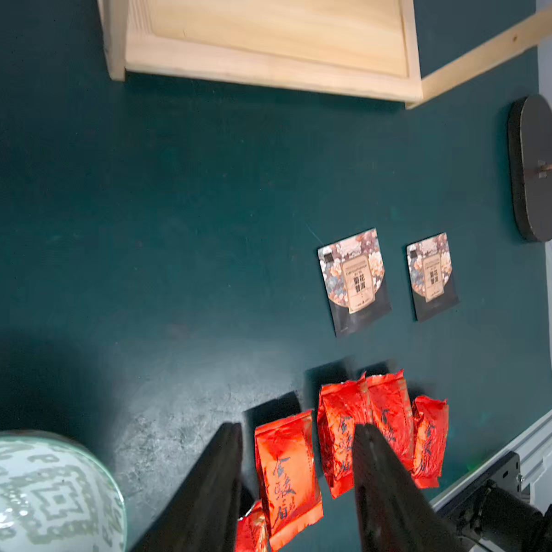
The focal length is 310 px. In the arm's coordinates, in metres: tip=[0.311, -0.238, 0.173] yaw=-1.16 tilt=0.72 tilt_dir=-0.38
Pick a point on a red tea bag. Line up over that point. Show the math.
Red tea bag: at (288, 469)
Where the gripper would land: (187, 342)
Gap right in the picture ≈ 0.077 m
Gap up in the picture ≈ -0.103 m
Picture right, in the arm's axes = (cos(yaw), sin(yaw)) = (cos(-1.16), sin(-1.16)) = (0.399, -0.917)
Picture up, in the arm's axes = (-sin(yaw), cos(yaw)) = (0.917, 0.399)
Move = gap right * picture right + gap up * picture up = 0.077 * (0.399, -0.917) + (-0.103) * (0.917, 0.399) = (-0.064, -0.112) m
Goal = tip + move = (0.311, -0.238) + (-0.064, -0.112) = (0.247, -0.350) m
Length of the move = sqrt((-0.064)^2 + (-0.112)^2) = 0.129 m
Lined up already (within 0.02 m)? 0.129 >= 0.02, so no
